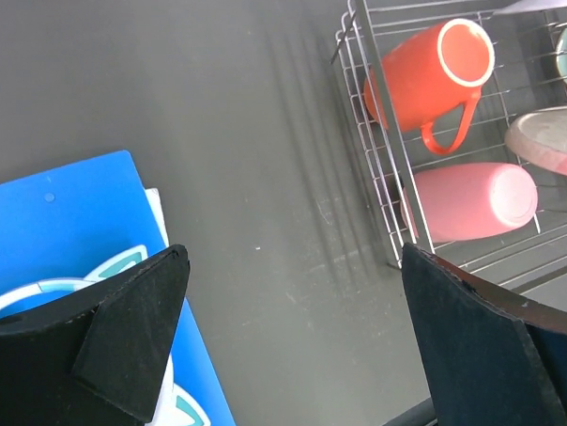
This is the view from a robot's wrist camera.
Is the gripper to the left of the pink cup in the image? Return a boolean.

true

How much farther forward along the gripper's pointing direction is the pink cup than the fingertips? A rough figure will do. Say it as you would aloud.

one hundred sixteen millimetres

